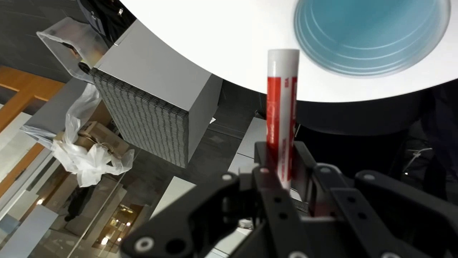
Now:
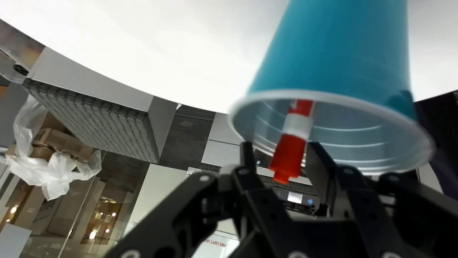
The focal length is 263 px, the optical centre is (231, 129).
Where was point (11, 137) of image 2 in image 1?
[62, 125]
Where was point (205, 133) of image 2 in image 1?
[232, 151]
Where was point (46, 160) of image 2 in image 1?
[87, 150]
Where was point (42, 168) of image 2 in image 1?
[82, 155]
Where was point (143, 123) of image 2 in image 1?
[183, 120]
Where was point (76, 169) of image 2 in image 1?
[110, 163]
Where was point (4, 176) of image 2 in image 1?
[46, 161]
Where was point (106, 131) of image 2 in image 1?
[147, 126]
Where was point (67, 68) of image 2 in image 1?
[127, 64]
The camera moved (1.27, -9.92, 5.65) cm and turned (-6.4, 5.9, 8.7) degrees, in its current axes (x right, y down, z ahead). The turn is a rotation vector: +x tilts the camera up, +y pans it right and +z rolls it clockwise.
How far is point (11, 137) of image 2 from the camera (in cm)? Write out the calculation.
Match in image 1: (62, 125)
Lens distortion: small
With the camera's turn undone = (62, 125) rotated by (6.4, -5.9, -8.7) degrees = (20, 124)
Disparity in y = 124 - 137 = -13 px
Pixels from centre = 124 - 129 = -5 px
Depth = (focal length * move down - pixels from centre * move ahead) / disparity = (263 * (-9.92) - (-5) * 5.65) / (-13) = (-2608.96 - (-28.25)) / (-13) = -2580.71 / (-13) = 198.5 cm
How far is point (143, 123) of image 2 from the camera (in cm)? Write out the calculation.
Match in image 1: (183, 120)
Lens distortion: small
With the camera's turn undone = (183, 120) rotated by (6.4, -5.9, -8.7) degrees = (151, 100)
Disparity in y = 100 - 123 = -23 px
Pixels from centre = 100 - 129 = -29 px
Depth = (focal length * move down - pixels from centre * move ahead) / disparity = (263 * (-9.92) - (-29) * 5.65) / (-23) = (-2608.96 - (-163.85)) / (-23) = -2445.11 / (-23) = 106.3 cm
